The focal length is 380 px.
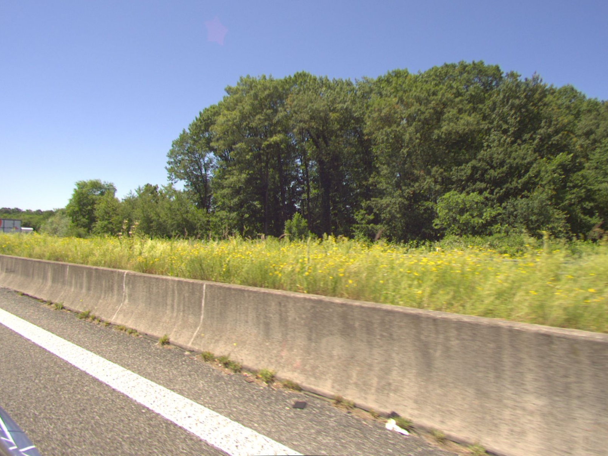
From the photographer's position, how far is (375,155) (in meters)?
50.2

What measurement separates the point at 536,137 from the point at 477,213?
16.0 metres

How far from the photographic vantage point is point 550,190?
110ft

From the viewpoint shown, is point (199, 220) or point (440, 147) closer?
point (440, 147)

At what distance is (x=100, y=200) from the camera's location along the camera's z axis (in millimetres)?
62668

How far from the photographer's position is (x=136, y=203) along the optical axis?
59062 millimetres

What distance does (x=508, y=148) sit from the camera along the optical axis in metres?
37.5

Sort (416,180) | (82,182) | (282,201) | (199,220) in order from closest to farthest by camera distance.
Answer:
(416,180), (199,220), (282,201), (82,182)

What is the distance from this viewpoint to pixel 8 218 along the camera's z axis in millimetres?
35644

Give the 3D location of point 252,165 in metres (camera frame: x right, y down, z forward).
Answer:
(-7.77, -9.26, 57.20)

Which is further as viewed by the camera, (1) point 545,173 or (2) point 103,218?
(2) point 103,218

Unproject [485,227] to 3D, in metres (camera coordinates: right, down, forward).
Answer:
(17.19, -0.02, 36.27)

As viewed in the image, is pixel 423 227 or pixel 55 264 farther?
pixel 423 227

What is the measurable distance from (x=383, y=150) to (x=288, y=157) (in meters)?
15.1

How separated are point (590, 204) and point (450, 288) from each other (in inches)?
1862

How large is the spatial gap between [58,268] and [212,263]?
3.82 meters

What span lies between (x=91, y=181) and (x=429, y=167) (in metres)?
64.0

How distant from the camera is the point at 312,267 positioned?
16.1ft

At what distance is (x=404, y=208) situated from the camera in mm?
43896

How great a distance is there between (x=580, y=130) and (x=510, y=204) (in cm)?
2453

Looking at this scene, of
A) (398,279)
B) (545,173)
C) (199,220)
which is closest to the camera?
(398,279)

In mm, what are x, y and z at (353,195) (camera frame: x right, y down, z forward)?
(7220, -4641, 54836)

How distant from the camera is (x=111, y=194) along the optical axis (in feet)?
207
